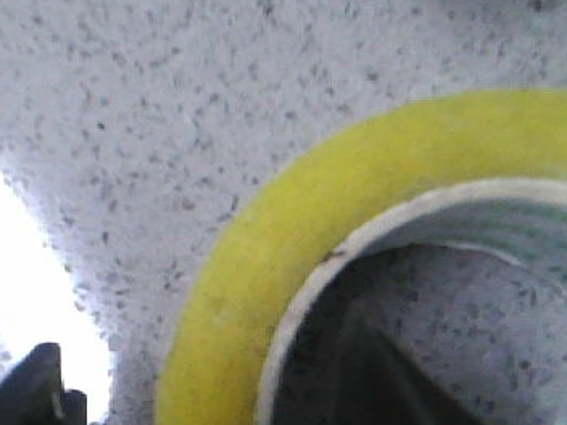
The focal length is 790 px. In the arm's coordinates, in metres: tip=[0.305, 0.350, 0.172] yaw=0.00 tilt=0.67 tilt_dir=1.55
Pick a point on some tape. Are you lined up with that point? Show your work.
Tape: pixel (524, 173)
Spot straight below the gripper: (211, 395)
Error right in the picture: about 0.049 m
Error up in the picture: about 0.032 m
Picture right, in the arm's axes = (cos(yaw), sin(yaw)) = (cos(0.00), sin(0.00)) = (1.000, 0.000)
Picture up, in the arm's axes = (-sin(yaw), cos(yaw)) = (0.000, 1.000)
Move = error right * picture right + error up * picture up = 0.049 * (1.000, 0.000) + 0.032 * (0.000, 1.000) = (0.049, 0.032) m
New position = tip + move = (0.305, 0.350) + (0.049, 0.032) = (0.354, 0.382) m
Length of the move = sqrt(0.049^2 + 0.032^2) = 0.059 m
Lined up (within 0.02 m)? 0.059 >= 0.02, so no
